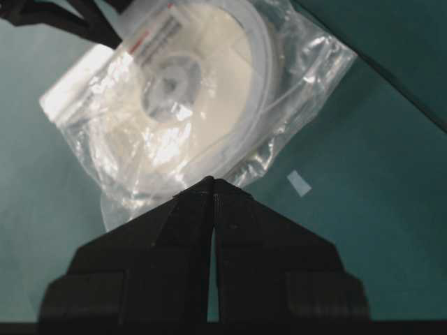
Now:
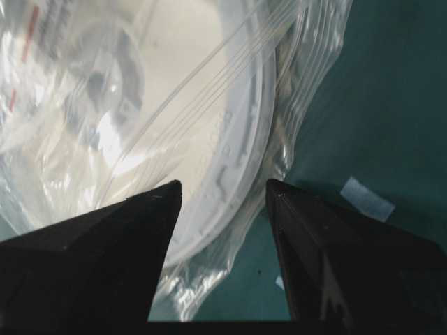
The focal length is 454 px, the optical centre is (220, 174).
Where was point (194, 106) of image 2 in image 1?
[224, 112]
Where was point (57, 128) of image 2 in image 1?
[134, 103]
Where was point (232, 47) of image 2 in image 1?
[255, 89]
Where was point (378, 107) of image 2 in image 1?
[315, 137]
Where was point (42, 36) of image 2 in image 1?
[145, 49]
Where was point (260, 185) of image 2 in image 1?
[246, 163]
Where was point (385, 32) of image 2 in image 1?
[329, 104]
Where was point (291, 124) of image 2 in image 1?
[272, 135]
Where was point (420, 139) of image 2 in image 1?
[329, 157]
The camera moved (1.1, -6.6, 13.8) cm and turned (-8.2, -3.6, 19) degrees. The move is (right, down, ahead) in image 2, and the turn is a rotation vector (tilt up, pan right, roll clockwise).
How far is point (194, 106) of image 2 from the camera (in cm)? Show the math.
Same point in image 1: (224, 112)
Lens distortion: small
With the camera's turn undone = (224, 112) rotated by (8.2, 3.6, -19) degrees = (221, 42)
Parallax in y = 42 - 106 = -64 px
Pixels from centre = 42 - 174 = -132 px
Depth = (focal length × move down - pixels from centre × move ahead) / parallax = (454 × (-6.6) - (-132) × 13.8) / (-64) = (-2996.4 - (-1821.6)) / (-64) = -1174.8 / (-64) = 18.4 cm
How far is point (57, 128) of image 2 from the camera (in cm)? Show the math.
Same point in image 1: (134, 103)
Lens distortion: small
With the camera's turn undone = (134, 103) rotated by (8.2, 3.6, -19) degrees = (131, 65)
Parallax in x = 131 - 57 = 74 px
Pixels from centre = 131 - 220 = -89 px
Depth = (focal length × move right - pixels from centre × move ahead) / parallax = (454 × 1.1 - (-89) × 13.8) / 74 = (499.4 - (-1228.2)) / 74 = 1727.6 / 74 = 23.3 cm
